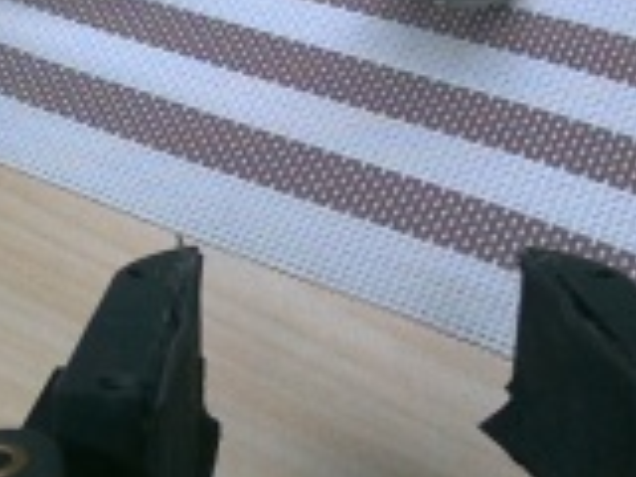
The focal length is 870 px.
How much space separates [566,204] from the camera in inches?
5.98

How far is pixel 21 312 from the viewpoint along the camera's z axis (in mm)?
153

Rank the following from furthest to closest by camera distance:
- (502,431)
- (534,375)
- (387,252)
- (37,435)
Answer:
(387,252) → (502,431) → (534,375) → (37,435)

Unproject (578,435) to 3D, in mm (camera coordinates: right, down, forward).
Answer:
(25, 19, 84)

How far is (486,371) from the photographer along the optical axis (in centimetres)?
13.9

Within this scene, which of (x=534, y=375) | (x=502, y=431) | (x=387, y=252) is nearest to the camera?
(x=534, y=375)

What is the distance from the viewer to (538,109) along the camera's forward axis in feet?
0.533

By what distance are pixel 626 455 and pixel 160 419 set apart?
0.129 ft

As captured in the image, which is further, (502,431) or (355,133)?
(355,133)

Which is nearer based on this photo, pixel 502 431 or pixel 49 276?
pixel 502 431

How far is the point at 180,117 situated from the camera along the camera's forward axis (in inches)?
6.73

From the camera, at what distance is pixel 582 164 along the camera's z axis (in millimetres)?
155

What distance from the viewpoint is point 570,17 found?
6.80 inches

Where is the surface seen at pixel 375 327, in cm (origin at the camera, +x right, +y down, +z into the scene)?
(0.9, 1.5, 14.4)

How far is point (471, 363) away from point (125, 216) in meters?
0.069

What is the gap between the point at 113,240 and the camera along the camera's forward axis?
15.8 cm

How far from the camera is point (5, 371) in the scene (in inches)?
5.81

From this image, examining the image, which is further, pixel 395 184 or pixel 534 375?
pixel 395 184

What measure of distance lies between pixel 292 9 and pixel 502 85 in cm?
4.7

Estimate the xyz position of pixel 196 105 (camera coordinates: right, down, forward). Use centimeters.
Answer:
(-2.4, -2.6, 17.2)

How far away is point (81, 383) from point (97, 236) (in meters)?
0.092

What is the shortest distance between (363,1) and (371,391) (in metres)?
0.085

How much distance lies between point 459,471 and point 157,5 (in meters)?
0.117
